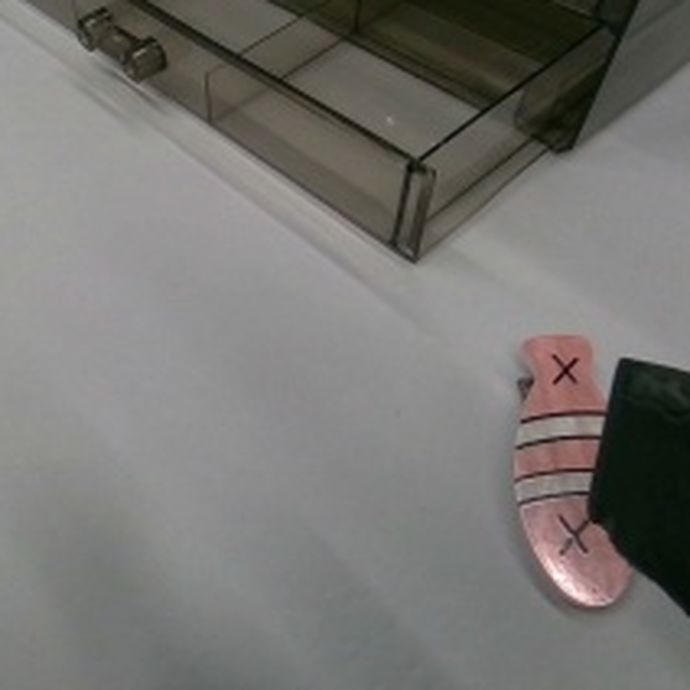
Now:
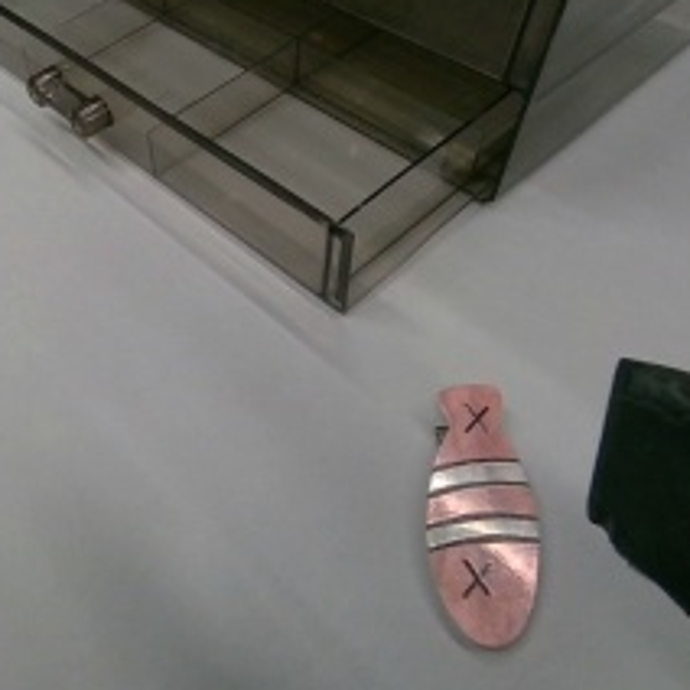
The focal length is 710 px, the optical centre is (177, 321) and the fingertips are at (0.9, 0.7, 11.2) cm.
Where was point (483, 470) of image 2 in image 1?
[574, 423]
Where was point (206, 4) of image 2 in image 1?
out of view
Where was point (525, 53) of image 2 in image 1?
out of view
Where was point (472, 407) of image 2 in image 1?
[560, 358]
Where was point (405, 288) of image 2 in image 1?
[480, 237]
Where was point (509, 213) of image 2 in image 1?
[587, 163]
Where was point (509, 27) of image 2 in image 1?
out of view
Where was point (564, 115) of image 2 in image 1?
[648, 61]
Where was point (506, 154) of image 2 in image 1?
[589, 98]
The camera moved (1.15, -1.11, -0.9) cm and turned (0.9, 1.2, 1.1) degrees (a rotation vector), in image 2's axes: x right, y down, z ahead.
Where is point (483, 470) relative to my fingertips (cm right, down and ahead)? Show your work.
Match in image 1: (574, 423)
Lens distortion: small
Without the rotation = (574, 423) rotated by (-0.9, -1.2, -1.1) degrees = (558, 426)
Shift in x = 558 - 483 = 75 px
Pixels from centre = 558 - 177 = 381 px
Depth = (focal length × move right - pixels from centre × move ahead) / shift = (710 × 1.15 - 381 × (-0.9)) / 75 = (816.5 - (-342.9)) / 75 = 1159.4 / 75 = 15.5 cm
Right of the camera = (x - centre x) × depth / focal length = (483 - 177) × 15.5 / 710 = 6.7 cm
Down from the camera = (y - centre y) × depth / focal length = (470 - 321) × 15.5 / 710 = 3.3 cm
Offset = (right, down, depth) - fingertips = (6.7, 3.3, 15.5) - (0.9, 0.7, 11.2) = (5.8, 2.6, 4.3) cm
If I closed now, would that point be between the fingertips? no
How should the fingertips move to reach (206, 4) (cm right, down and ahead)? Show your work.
Match in image 1: out of view, so can't triangulate
Estimated depth ≈ 26.2 cm
Right of the camera = (x - centre x) × depth / focal length = (206 - 177) × 26.2 / 710 = 1.1 cm
Down from the camera = (y - centre y) × depth / focal length = (4 - 321) × 26.2 / 710 = -11.7 cm
Offset = (right, down, depth) - fingertips = (1.1, -11.7, 26.2) - (0.9, 0.7, 11.2) = (0.2, -12.4, 15.0) cm
If I closed now, would that point be between the fingertips? no
